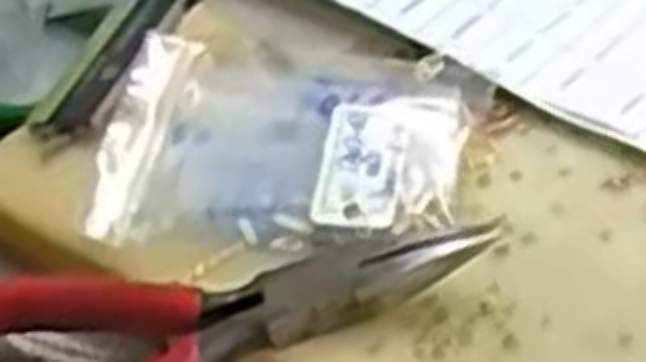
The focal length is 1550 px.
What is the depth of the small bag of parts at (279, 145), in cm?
28.8
